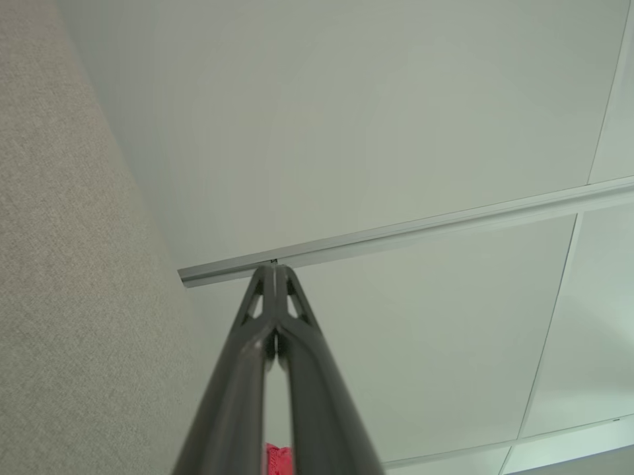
1. At what distance from the camera does point (407, 419) appear?
Looking through the camera, point (407, 419) is about 1.195 m away.
2. Of point (124, 400) and point (403, 284), which has the smaller depth?
Depth-wise, of point (124, 400) and point (403, 284), the nearer is point (124, 400).
3. Check which of point (324, 258) and point (113, 456) is farther from the camera.
Between point (324, 258) and point (113, 456), the greater distance from the camera belongs to point (324, 258).
4. Taking 1.4 m as the threshold, is point (534, 260) beyond it from the camera?
No.
5. Work out how far point (438, 121) is from the camera's viewpoint.
The distance from the camera to point (438, 121) is 0.701 m.
6. What is the distance between point (438, 121) and point (113, 456), measured point to point?
The real-world distance between point (438, 121) and point (113, 456) is approximately 0.748 m.
